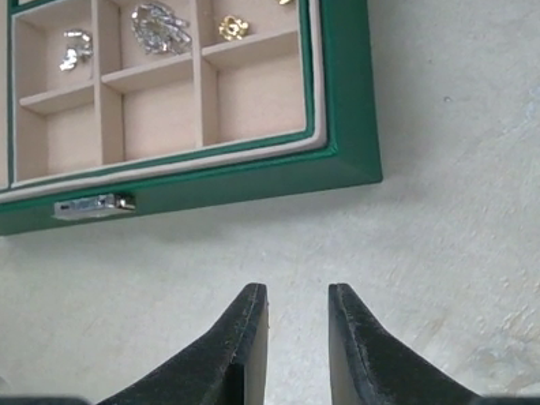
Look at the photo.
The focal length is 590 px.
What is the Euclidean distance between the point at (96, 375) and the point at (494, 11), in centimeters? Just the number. 25.9
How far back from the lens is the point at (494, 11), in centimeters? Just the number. 24.6
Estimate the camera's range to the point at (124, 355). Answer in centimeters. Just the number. 30.3
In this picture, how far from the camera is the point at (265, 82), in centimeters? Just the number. 24.0
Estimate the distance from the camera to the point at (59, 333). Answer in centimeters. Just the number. 32.4
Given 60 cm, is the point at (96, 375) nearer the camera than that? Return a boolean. True
